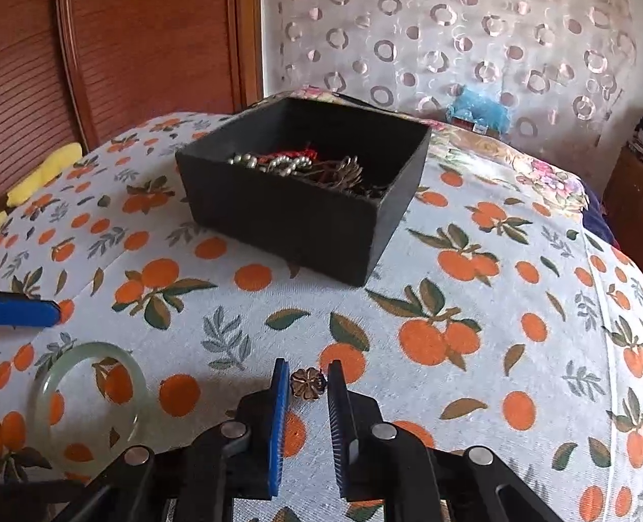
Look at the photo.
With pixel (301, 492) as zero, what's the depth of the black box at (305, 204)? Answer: ~5.2 centimeters
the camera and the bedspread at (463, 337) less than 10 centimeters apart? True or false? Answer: false
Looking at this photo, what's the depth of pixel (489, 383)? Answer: ~13.0 centimeters
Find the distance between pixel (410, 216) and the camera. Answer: ~22.0 centimeters
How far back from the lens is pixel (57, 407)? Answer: ~10.6 centimeters
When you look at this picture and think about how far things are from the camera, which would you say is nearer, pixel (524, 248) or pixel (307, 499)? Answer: pixel (307, 499)
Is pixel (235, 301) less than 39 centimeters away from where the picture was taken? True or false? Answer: true
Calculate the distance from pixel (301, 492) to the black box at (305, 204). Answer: ~12.6 centimeters
